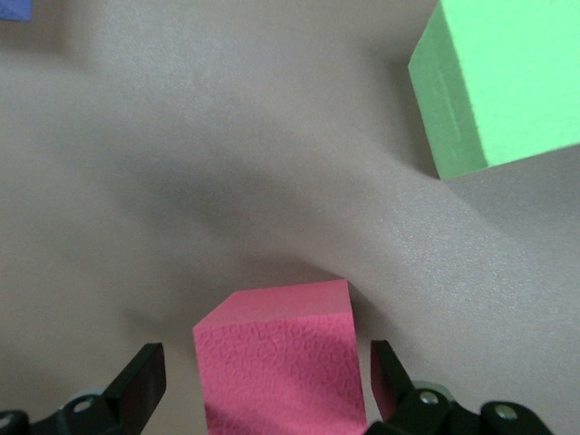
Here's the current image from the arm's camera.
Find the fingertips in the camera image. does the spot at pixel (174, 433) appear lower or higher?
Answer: The spot at pixel (174, 433) is lower in the camera image.
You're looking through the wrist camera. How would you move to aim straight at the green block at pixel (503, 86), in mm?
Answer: You'd go 79 millimeters right and 108 millimeters up.
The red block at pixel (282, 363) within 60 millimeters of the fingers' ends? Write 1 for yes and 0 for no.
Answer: 1
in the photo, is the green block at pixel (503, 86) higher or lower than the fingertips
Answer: The green block at pixel (503, 86) is higher in the photo.
